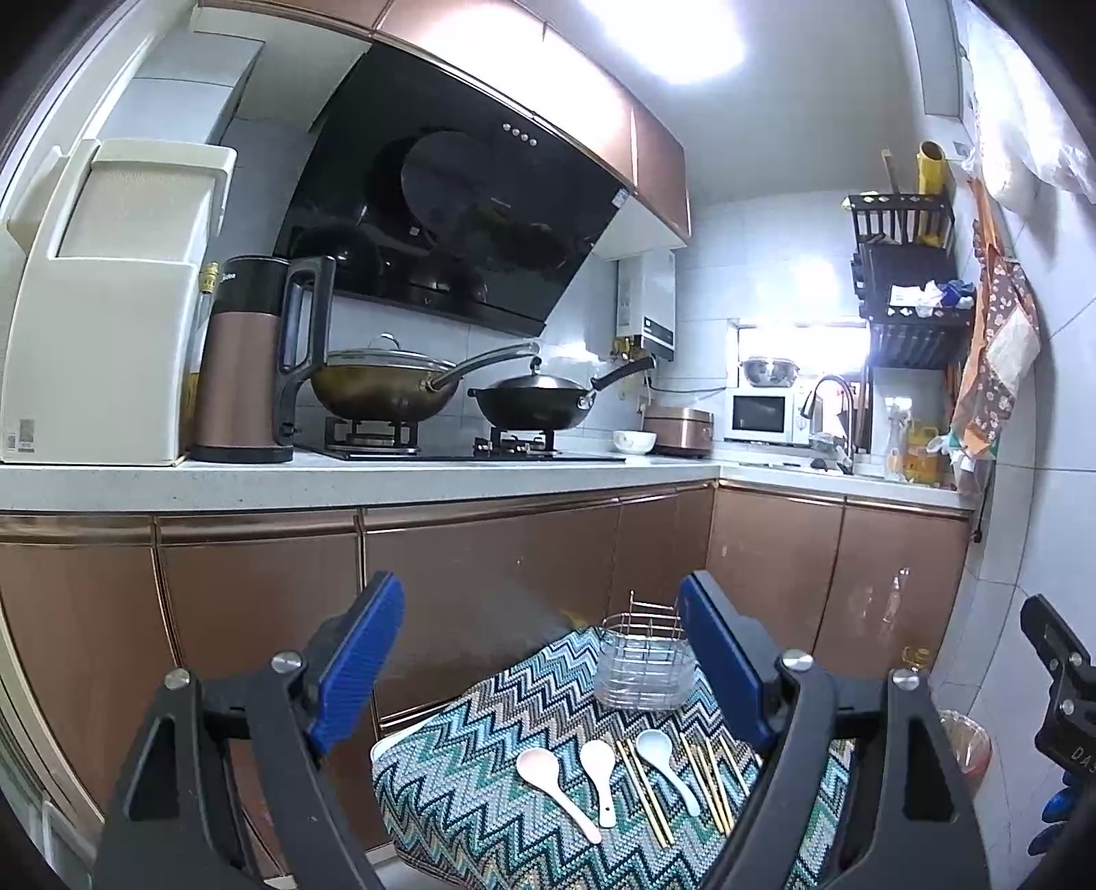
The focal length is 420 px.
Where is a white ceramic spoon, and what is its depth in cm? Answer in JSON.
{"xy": [595, 755], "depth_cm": 43.1}
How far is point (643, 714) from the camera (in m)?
0.529
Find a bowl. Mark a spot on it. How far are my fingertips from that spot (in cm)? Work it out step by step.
Where the fingertips would meet: pixel (541, 570), depth ≈ 13.1 cm
Bowl: pixel (625, 440), depth ≈ 164.5 cm
Ahead = object depth - fingertip depth = 164.5 - 13.1 = 151.4 cm
Right of the fingertips ≈ 33.1 cm
Down from the fingertips ≈ -11.5 cm
Distance = sqrt(ahead^2 + right^2 + down^2) = sqrt(151.4^2 + 33.1^2 + (-11.5)^2) = 155.4 cm
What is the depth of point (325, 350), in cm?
44.6
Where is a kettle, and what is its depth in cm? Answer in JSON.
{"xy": [253, 375], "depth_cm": 40.7}
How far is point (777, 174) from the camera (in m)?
1.435
